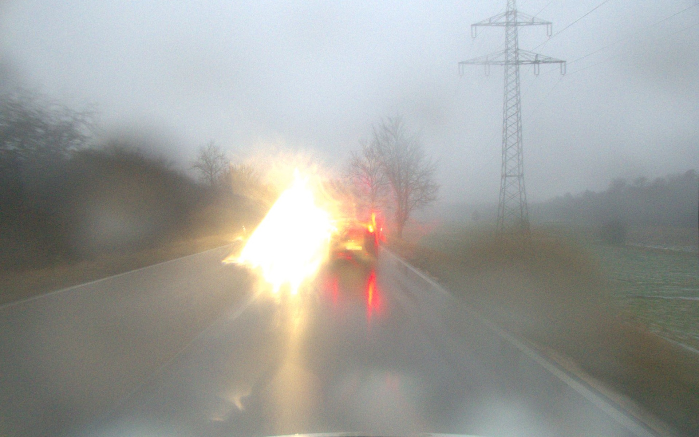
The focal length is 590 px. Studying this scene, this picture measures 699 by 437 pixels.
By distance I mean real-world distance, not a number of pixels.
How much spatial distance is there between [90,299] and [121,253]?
1219 centimetres

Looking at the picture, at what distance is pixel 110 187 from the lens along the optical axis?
26.1 m

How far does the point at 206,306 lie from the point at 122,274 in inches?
240

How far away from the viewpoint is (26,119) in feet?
68.2

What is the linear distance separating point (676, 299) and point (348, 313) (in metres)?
24.4

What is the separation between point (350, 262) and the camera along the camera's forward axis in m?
18.7

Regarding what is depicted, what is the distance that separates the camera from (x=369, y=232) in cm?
1869

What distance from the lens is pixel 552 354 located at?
6810mm

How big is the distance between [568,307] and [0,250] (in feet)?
50.1

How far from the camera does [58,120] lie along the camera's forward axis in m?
22.7

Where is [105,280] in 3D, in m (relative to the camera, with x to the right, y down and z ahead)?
(-5.76, 1.45, 13.55)

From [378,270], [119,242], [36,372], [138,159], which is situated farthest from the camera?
[138,159]

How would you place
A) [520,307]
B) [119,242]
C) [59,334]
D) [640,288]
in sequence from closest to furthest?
[59,334] → [520,307] → [119,242] → [640,288]

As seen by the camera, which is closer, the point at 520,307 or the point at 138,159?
the point at 520,307

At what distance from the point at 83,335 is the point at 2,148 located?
17.2 meters

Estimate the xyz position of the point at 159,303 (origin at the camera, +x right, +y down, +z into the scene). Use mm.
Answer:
(-3376, 1450, 10150)

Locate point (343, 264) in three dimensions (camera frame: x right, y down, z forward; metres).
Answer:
(-0.39, 1.50, 18.67)

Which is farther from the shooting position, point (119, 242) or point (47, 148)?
point (119, 242)

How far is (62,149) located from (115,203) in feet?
13.6

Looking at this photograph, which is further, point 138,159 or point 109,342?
point 138,159

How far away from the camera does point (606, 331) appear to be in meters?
7.54

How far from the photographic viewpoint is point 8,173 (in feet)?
63.7

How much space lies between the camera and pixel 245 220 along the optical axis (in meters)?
40.6
